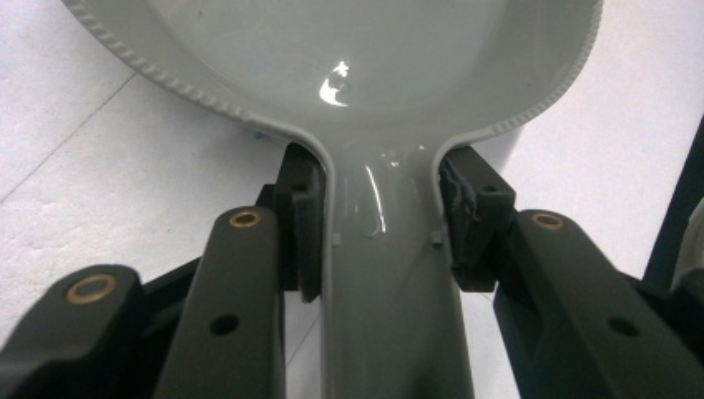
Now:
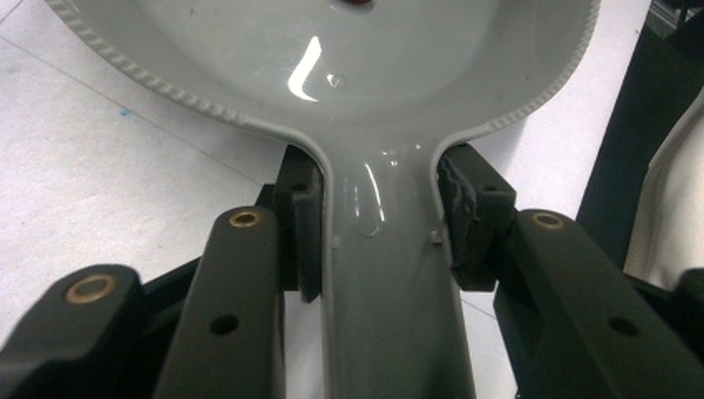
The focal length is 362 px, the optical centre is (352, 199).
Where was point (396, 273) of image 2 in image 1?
moved
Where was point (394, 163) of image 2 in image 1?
moved
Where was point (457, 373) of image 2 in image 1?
on the gripper
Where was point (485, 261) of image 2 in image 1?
on the gripper
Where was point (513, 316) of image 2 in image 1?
on the gripper
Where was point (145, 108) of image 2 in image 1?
hidden
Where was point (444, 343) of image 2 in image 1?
on the gripper
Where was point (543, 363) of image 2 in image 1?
on the gripper
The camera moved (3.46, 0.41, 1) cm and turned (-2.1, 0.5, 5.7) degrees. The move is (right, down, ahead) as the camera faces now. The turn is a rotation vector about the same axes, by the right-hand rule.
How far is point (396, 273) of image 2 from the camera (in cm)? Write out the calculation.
In image 1: it moved, so can't triangulate
Estimated depth ~ 8.4 cm
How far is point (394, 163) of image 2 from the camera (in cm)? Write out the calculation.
In image 1: it moved, so can't triangulate
Estimated depth ~ 9.5 cm
